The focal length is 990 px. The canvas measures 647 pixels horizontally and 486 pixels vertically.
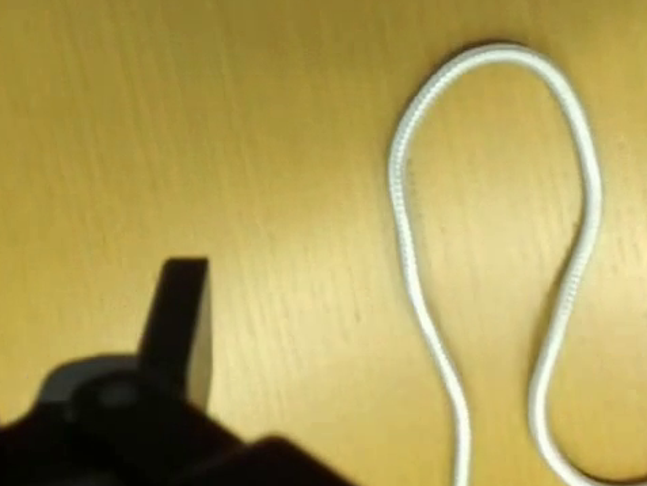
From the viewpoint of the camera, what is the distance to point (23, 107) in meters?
0.357

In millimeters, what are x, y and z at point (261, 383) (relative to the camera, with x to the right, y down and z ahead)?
(-23, 52, 375)

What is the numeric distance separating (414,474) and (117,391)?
279 millimetres

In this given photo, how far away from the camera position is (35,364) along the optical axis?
37.8cm

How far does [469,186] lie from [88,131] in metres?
0.139

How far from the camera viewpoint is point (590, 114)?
0.348 meters

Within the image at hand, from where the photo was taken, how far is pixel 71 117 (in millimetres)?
357

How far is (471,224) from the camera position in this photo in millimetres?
359

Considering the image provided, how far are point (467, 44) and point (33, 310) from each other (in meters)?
0.187

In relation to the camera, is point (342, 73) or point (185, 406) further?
point (342, 73)

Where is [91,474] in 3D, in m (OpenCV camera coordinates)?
(-0.026, 0.025, 0.111)

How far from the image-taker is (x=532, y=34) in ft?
1.128

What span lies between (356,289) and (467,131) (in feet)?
0.230

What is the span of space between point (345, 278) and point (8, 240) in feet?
0.412

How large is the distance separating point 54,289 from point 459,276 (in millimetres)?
149

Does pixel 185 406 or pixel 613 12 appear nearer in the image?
pixel 185 406

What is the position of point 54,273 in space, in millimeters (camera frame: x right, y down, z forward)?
(-100, 11, 370)

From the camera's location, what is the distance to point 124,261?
0.368 meters

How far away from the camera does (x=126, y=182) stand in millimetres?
361

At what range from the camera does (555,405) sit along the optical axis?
14.64 inches
